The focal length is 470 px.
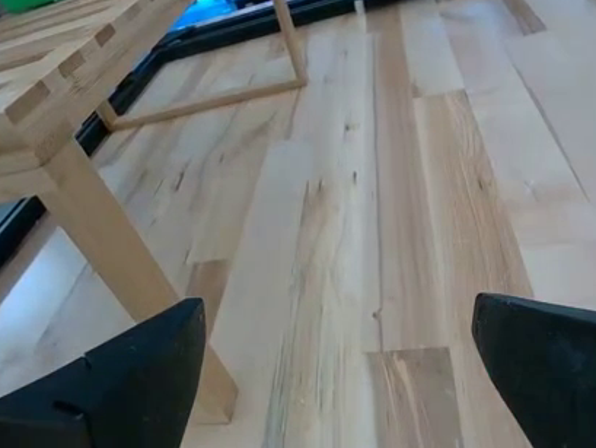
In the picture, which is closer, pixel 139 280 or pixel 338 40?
pixel 139 280

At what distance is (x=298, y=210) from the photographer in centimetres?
35.0

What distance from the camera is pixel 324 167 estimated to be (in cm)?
38.6

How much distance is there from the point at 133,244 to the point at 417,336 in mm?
142

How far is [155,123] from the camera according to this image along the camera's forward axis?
1.870 feet

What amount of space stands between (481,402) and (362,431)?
2.05 inches

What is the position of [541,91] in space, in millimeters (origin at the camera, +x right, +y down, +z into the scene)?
(194, -106, 378)

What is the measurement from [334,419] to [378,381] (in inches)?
1.06

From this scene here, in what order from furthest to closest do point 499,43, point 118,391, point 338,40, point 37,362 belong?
point 338,40, point 499,43, point 37,362, point 118,391

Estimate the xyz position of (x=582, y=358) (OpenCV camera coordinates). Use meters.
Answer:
(0.043, 0.020, 0.071)

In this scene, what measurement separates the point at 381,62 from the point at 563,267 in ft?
1.11

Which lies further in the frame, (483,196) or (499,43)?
(499,43)

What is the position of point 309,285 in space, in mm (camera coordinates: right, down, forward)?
(7, 36, 279)

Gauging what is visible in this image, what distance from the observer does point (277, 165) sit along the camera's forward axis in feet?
1.34

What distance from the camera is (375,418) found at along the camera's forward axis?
0.20 m

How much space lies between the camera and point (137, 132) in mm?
564

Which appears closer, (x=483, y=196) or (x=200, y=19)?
(x=483, y=196)

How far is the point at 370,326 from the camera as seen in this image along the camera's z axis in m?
0.24

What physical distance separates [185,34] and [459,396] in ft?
2.39

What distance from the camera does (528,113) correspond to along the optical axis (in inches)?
14.18

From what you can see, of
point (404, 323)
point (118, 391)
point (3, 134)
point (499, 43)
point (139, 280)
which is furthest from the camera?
point (499, 43)

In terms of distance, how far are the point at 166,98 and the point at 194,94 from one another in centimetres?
4.7

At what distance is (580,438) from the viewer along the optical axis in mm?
72
